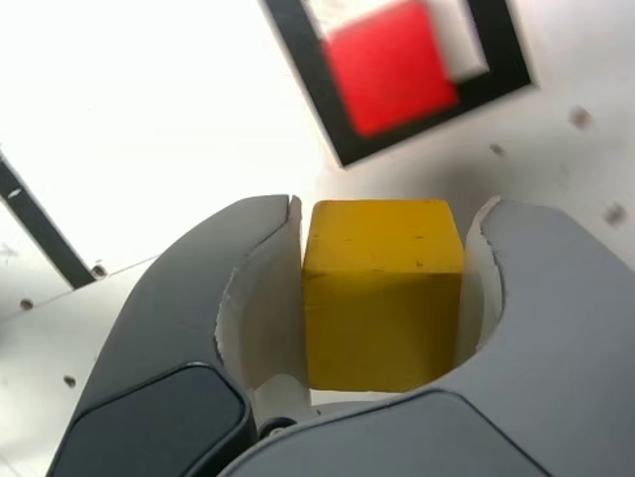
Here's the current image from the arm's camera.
Determine whether point [440, 168] or point [206, 406] is closer to the camera. Format: JSON -> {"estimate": "point [206, 406]"}
Estimate the distance between the camera and point [469, 45]. (Unit: centimeters) No need to be exact. Format: JSON -> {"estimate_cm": 23}
Quick one: point [504, 9] or point [17, 402], which is farther out from the camera? Format: JSON -> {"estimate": "point [17, 402]"}
Is point [570, 385] or point [373, 87] the nearer one? Format: JSON -> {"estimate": "point [570, 385]"}
how far is it point [206, 406] to point [570, 385]
(Unit: centimeters) No need to be exact. Format: JSON -> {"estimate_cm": 5}
